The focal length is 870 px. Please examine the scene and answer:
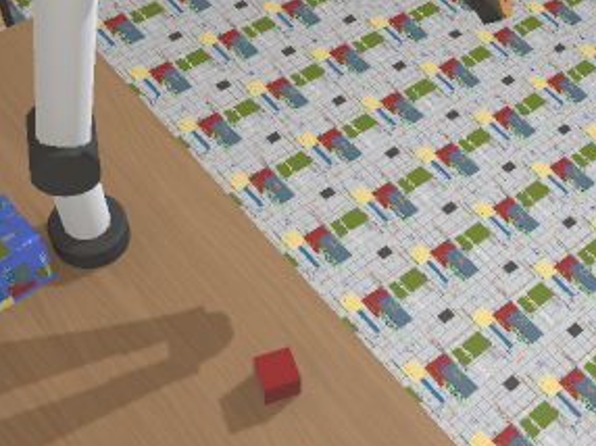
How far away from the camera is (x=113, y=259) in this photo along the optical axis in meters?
0.958

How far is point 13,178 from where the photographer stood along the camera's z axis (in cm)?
102.3

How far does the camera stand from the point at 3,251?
0.878 metres

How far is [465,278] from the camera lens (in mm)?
1985

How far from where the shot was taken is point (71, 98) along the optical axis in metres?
0.766
